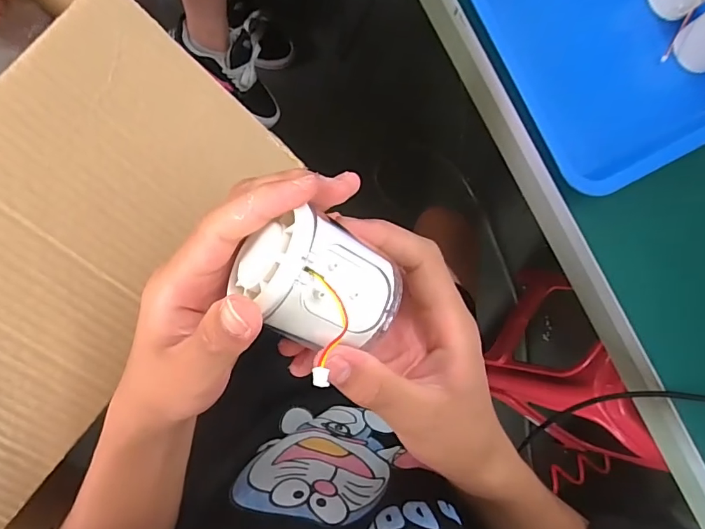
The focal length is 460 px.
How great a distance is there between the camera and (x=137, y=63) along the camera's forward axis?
29.8cm

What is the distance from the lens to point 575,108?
1.783ft

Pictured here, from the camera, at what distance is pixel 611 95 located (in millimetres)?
541

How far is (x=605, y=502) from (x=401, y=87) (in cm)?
107.7

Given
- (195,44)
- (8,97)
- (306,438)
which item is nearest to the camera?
(8,97)

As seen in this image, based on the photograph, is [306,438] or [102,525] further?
[306,438]

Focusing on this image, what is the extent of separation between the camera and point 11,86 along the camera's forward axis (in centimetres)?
27.2

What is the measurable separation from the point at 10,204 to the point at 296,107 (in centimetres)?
102.7

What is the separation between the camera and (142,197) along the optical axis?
0.312 m

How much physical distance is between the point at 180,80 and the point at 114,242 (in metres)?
0.118

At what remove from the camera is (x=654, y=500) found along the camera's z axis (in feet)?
3.109

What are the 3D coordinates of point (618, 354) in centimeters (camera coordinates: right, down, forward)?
(27.9, 9.4, 49.5)

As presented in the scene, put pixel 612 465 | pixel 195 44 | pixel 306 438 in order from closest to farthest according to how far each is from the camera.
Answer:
pixel 306 438 < pixel 195 44 < pixel 612 465

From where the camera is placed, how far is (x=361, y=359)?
0.202m

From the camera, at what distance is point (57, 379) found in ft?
0.992

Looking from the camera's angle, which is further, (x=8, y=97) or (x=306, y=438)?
(x=306, y=438)

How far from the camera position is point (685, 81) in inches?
20.13

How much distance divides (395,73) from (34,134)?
3.205ft

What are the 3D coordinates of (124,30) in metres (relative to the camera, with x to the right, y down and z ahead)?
(-0.147, -0.150, 0.292)

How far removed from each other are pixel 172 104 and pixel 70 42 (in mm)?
67

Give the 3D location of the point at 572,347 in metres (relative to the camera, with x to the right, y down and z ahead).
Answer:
(0.537, 0.203, 1.146)

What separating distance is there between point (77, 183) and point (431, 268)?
0.232 meters

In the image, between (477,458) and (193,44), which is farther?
(193,44)
